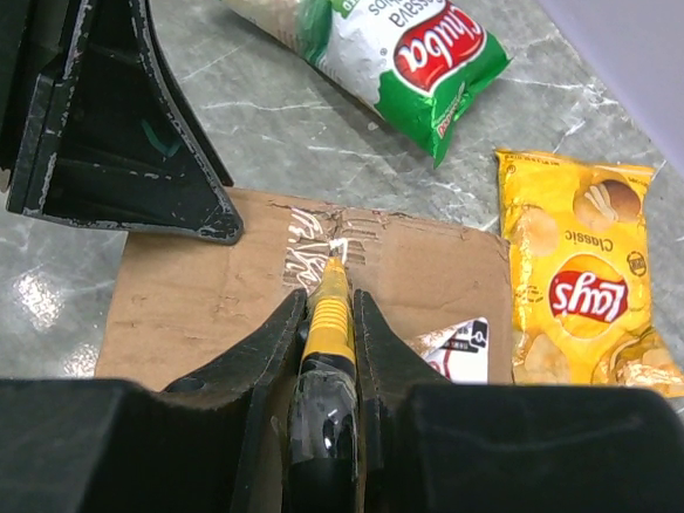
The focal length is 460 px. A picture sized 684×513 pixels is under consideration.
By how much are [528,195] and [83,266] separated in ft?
1.300

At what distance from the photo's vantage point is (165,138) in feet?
0.569

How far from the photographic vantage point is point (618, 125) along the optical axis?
506mm

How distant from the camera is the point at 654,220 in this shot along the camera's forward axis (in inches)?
19.16

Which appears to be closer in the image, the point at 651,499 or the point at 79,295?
the point at 651,499

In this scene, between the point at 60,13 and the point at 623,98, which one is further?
the point at 623,98

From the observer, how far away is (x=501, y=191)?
446 mm

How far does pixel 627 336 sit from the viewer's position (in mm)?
432

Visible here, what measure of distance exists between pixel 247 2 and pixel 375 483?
420 mm

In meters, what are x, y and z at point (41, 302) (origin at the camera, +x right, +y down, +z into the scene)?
(-0.236, 0.036, 0.361)

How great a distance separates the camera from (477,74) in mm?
413

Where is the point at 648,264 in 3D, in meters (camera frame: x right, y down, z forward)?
(0.319, 0.008, 0.473)

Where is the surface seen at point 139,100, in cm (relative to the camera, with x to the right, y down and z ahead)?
(-7.2, -5.6, 16.3)

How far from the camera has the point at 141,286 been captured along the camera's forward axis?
0.657ft

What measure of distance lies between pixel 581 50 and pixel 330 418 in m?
0.584

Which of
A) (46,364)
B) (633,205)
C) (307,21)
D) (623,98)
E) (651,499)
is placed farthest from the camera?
(623,98)

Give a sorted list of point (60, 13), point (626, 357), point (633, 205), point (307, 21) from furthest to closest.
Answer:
point (633, 205)
point (626, 357)
point (307, 21)
point (60, 13)

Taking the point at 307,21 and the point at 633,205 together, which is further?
the point at 633,205

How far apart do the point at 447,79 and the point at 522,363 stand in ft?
0.810

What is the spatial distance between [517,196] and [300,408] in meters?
0.397

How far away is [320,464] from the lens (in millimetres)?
77

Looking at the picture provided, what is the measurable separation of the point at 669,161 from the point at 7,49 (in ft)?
1.972

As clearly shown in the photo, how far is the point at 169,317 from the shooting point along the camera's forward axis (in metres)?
0.199
